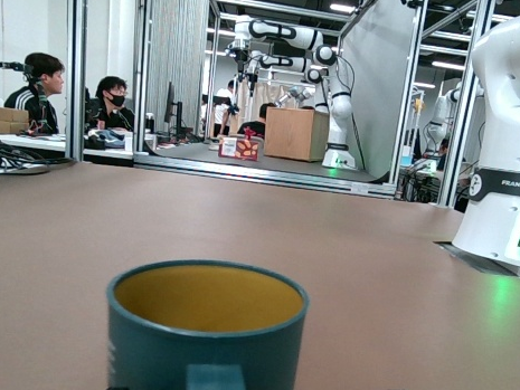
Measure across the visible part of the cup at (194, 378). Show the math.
True span ≈ 6.7 cm
Opposite edges: (110, 378), (294, 378)
Span in pixels = 294 − 110 = 184 px
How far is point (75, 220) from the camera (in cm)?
64.5
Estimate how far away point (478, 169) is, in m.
0.70
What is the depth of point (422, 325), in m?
0.41
